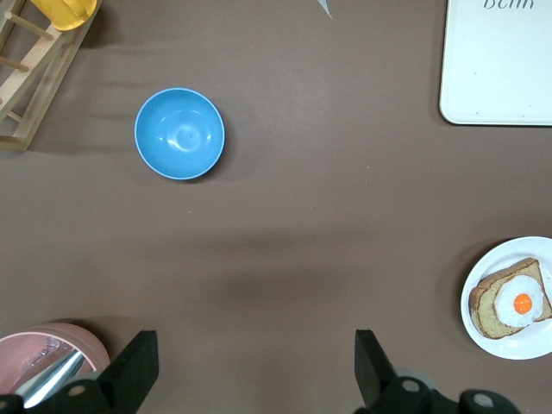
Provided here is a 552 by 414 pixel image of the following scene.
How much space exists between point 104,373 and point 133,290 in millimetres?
507

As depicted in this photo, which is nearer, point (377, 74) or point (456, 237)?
point (377, 74)

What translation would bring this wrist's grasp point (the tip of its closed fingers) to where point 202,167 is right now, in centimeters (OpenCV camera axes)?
(-10.9, -13.0, 35.8)

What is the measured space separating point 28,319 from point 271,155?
0.513 metres

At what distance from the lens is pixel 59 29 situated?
1.523ft

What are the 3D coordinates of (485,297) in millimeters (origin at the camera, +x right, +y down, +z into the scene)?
(337, 141, 540)

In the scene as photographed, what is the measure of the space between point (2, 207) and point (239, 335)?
457mm

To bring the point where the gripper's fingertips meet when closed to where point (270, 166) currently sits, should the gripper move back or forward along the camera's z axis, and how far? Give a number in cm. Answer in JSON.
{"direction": "forward", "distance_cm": 38.8}

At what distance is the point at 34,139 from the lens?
54.1cm

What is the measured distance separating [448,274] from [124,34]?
0.670 metres

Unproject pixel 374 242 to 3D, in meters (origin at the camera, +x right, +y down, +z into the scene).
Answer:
(0.165, 0.055, 0.573)

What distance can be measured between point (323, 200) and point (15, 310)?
1.875ft

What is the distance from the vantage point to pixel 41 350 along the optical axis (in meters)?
0.556

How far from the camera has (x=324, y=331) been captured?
59.3cm

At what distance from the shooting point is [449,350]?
602 mm

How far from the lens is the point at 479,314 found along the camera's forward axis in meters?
0.542

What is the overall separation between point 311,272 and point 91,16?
530 mm

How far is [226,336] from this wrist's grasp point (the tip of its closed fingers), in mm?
465

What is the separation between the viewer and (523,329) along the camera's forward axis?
22.89 inches

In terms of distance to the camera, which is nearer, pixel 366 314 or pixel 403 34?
pixel 403 34

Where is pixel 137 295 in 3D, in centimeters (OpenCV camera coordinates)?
(-24.6, 14.7, 58.0)

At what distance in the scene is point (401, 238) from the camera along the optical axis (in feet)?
1.879

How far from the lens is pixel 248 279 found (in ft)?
1.897

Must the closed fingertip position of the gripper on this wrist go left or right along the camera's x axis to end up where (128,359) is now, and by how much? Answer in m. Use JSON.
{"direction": "left", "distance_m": 0.045}

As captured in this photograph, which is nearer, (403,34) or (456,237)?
(403,34)
